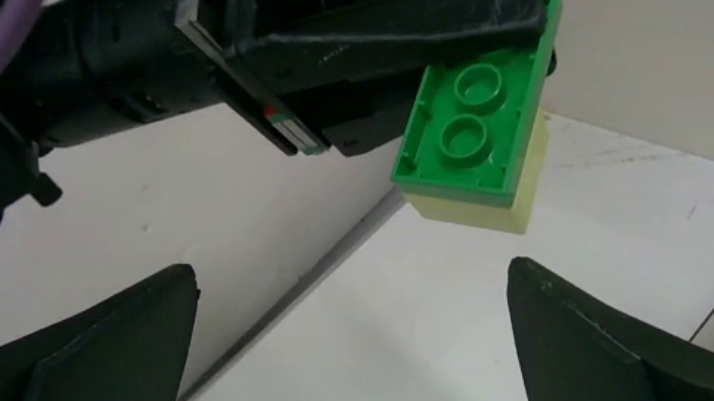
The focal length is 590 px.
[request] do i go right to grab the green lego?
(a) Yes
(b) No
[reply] (a) Yes
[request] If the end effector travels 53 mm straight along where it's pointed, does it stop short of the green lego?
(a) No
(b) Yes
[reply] (a) No
